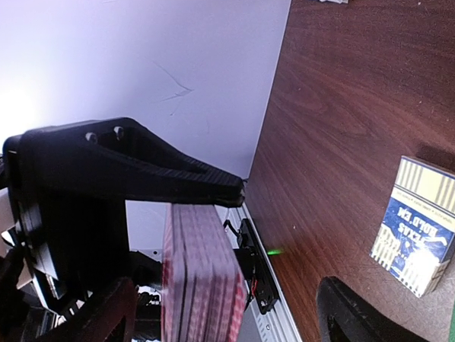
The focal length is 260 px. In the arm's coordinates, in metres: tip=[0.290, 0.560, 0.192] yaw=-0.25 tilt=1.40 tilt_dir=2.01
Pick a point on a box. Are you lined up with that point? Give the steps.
Box: pixel (418, 237)
Spot straight below the gripper: (226, 295)
Offset right in the image ≈ -0.012 m (as if seen from straight overhead; perspective puts the point's pixel right of the landing spot)
Offset up in the image ≈ 0.019 m
Image right, in the arm's axes = (cos(yaw), sin(yaw)) = (cos(-0.25), sin(-0.25)) = (0.969, -0.247)
Image up, in the arm's axes = (-sin(yaw), cos(yaw)) = (0.247, 0.969)
Move = offset right × image right + offset up × image up = -0.012 × (0.969, -0.247) + 0.019 × (0.247, 0.969) = (-0.007, 0.021) m
Goal = tip + move = (0.290, 0.560) + (-0.007, 0.021) = (0.283, 0.581) m
Length of the move = √((-0.007)² + 0.021²) = 0.022 m
Lined up (within 0.02 m)? 0.022 ≥ 0.02, so no
